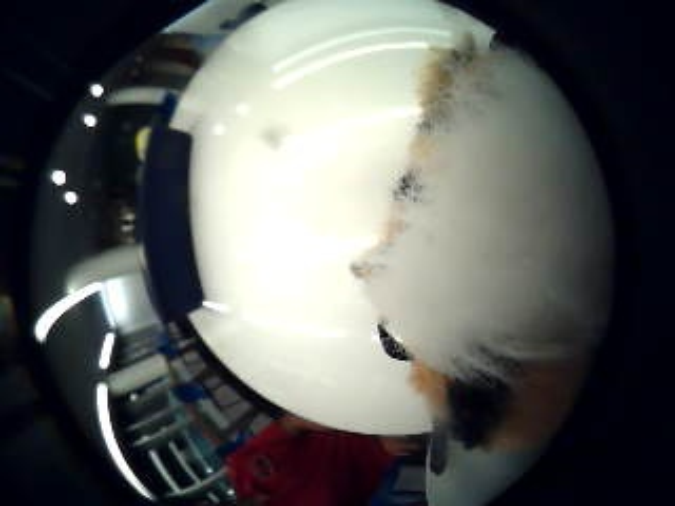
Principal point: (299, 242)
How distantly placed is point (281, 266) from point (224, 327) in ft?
0.660

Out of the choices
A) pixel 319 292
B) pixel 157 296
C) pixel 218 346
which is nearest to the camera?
pixel 319 292

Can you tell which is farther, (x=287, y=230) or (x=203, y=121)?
(x=203, y=121)

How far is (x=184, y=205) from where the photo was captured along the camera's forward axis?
0.826 feet

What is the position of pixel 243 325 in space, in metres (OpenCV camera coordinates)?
(-0.085, 0.125, 0.221)

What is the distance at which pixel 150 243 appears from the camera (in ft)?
0.656

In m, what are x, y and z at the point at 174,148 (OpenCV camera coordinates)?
(-0.226, -0.169, 0.219)

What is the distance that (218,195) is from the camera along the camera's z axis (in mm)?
210

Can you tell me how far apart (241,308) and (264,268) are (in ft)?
0.286

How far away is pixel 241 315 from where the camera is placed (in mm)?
218

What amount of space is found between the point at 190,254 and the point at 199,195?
10.7cm

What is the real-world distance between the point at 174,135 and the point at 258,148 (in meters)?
0.209

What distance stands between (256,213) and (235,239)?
5.0 centimetres

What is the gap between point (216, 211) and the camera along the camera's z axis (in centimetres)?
21.7

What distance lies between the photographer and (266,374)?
216 mm

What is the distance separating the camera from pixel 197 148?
0.240m

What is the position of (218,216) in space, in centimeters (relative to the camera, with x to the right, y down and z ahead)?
(-11.5, -3.7, 21.5)

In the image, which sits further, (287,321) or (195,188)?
(195,188)

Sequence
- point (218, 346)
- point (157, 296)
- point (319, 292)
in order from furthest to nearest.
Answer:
1. point (218, 346)
2. point (157, 296)
3. point (319, 292)

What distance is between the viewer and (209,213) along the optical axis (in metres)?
0.227

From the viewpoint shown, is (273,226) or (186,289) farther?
(186,289)

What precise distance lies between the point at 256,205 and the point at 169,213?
0.600 ft

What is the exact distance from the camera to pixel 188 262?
0.845 ft
